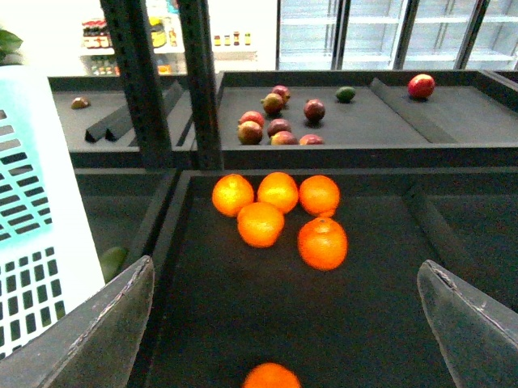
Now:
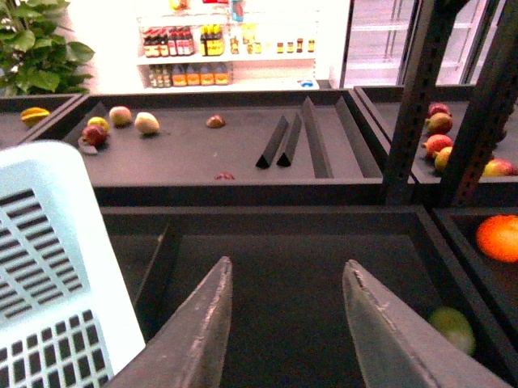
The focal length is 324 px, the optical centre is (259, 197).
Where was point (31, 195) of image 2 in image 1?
[5, 116]
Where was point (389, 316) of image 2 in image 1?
on the gripper
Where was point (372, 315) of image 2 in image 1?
on the gripper
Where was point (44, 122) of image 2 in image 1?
hidden
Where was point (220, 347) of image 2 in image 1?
on the gripper
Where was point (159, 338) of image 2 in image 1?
on the gripper
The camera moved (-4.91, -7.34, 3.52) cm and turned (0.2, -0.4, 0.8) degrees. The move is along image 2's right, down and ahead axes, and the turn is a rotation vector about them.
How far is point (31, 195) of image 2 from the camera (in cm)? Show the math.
Same point in image 1: (5, 116)
Lens distortion: small
Corrected for the turn = (5, 116) rotated by (-0.2, 0.4, -0.8) degrees = (8, 121)
Disparity in y = 121 − 195 = -74 px
Pixels from centre = 121 − 197 = -76 px
Depth = (focal length × move down − pixels from centre × move ahead) / disparity = (324 × (-7.34) − (-76) × 3.52) / (-74) = (-2378.16 − (-267.52)) / (-74) = -2110.64 / (-74) = 28.5 cm
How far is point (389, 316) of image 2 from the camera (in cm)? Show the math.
Same point in image 1: it moves with the camera, so can't triangulate
Depth by eye ≈ 7.2 cm
